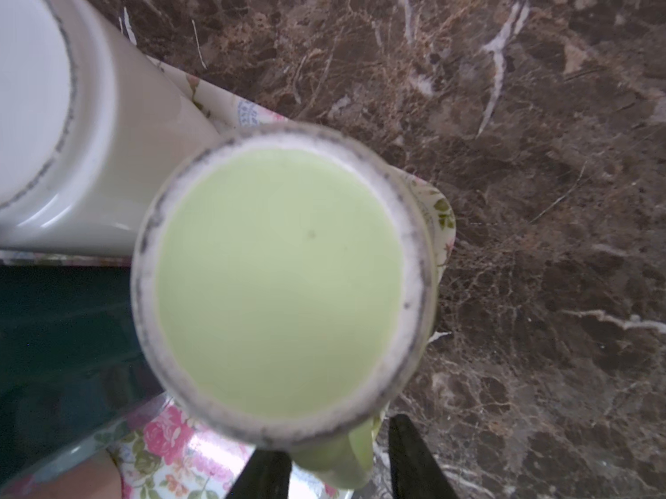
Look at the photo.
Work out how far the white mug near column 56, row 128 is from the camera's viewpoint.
~8.2 cm.
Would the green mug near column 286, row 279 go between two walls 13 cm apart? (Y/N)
Y.
